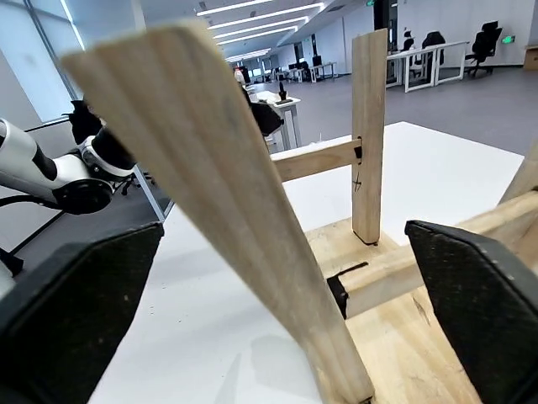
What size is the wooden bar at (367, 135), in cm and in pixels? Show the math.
Physical span ≈ 22.5 cm
Endpoints: (365, 242), (370, 34)
Span in pixels = √((370 − 365)² + (242 − 34)²) = 208 px
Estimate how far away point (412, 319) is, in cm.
21.9
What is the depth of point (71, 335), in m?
0.057
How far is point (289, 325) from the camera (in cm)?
12.6
